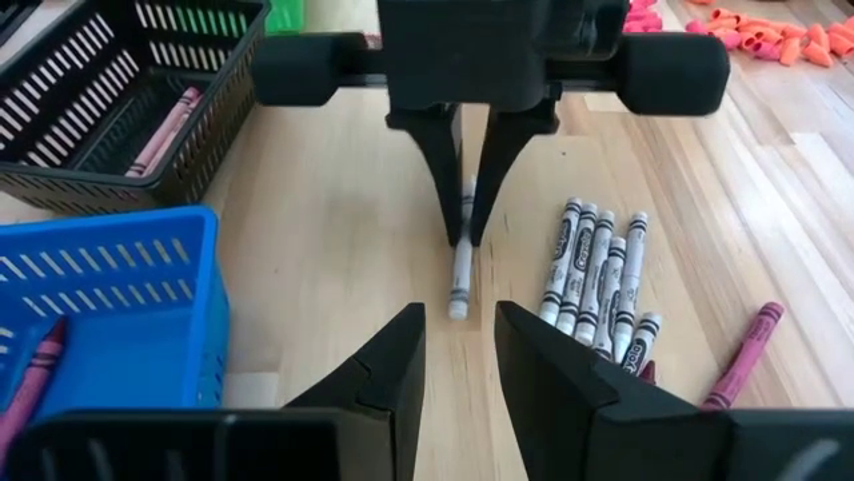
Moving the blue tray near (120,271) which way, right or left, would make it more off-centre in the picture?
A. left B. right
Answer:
A. left
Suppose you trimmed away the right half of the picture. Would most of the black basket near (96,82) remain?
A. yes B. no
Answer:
A. yes
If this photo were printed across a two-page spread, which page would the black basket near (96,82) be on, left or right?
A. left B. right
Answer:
A. left
